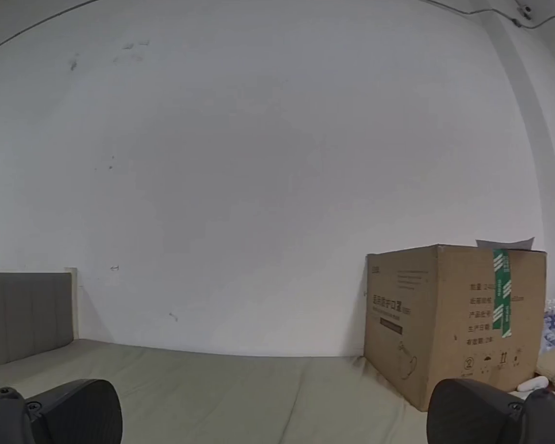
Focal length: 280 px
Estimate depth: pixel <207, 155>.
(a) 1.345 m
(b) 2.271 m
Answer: a
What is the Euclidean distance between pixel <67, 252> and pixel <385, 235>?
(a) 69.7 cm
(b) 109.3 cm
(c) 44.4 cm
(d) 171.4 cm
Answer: d
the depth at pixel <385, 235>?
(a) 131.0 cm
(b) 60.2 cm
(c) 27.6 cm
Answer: a
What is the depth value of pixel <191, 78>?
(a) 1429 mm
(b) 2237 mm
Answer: a
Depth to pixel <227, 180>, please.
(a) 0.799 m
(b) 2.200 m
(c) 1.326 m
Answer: c
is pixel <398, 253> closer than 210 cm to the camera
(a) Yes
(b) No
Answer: a
